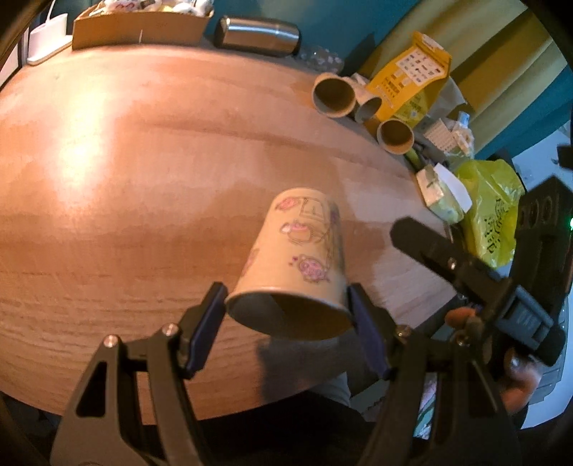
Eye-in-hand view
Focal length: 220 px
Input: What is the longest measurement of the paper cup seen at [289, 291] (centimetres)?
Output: Roughly 9.2cm.
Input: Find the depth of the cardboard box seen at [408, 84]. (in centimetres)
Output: The cardboard box seen at [408, 84] sits about 34.9cm away.
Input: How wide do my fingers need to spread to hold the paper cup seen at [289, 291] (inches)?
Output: About 2.1in.
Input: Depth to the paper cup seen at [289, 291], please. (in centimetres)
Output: Looks like 8.7cm.
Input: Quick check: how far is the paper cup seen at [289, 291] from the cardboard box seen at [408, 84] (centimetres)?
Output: Close to 51.9cm.
